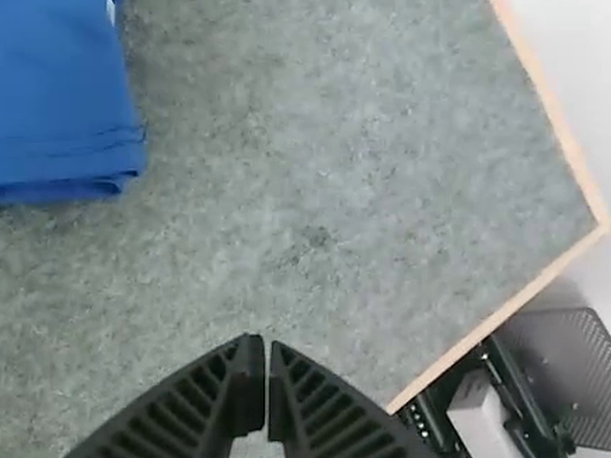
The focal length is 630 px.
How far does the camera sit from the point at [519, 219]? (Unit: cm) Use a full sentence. In this image, the depth of the point at [519, 219] is roughly 40.6 cm.
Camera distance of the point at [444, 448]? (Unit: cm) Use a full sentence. The camera sees the point at [444, 448] at a depth of 101.0 cm.
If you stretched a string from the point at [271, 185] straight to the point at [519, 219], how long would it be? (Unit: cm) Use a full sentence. The direct distance between the point at [271, 185] and the point at [519, 219] works out to 16.8 cm.
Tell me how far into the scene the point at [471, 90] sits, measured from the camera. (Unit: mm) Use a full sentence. The point at [471, 90] lies at roughly 401 mm from the camera.
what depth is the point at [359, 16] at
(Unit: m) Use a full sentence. The estimated depth of the point at [359, 16] from the camera is 0.372 m.
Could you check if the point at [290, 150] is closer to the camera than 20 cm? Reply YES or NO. NO.
